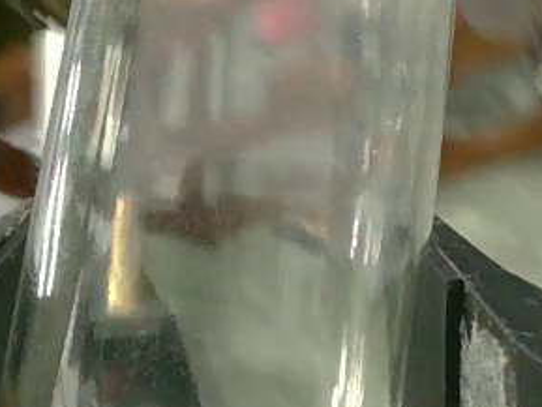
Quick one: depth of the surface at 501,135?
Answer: Around 473 mm.
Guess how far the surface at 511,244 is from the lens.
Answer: Around 479 mm.
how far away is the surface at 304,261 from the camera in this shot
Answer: Around 104 mm.
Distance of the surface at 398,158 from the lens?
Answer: Around 109 mm.
